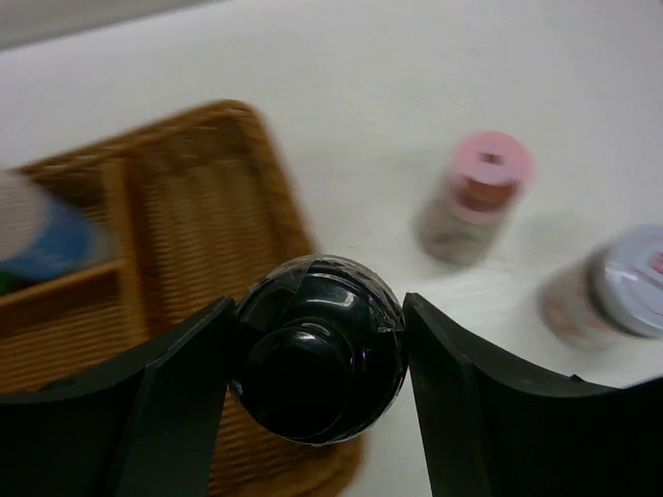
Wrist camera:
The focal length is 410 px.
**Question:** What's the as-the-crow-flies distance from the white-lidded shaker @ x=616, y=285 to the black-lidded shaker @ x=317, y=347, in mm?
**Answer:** 185 mm

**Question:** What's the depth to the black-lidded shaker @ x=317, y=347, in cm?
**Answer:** 10 cm

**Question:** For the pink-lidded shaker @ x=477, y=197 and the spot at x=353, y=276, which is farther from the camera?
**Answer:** The pink-lidded shaker @ x=477, y=197

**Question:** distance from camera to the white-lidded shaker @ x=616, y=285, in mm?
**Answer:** 209 mm

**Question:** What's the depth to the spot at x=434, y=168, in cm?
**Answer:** 34 cm

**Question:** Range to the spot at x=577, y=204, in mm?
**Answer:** 326 mm

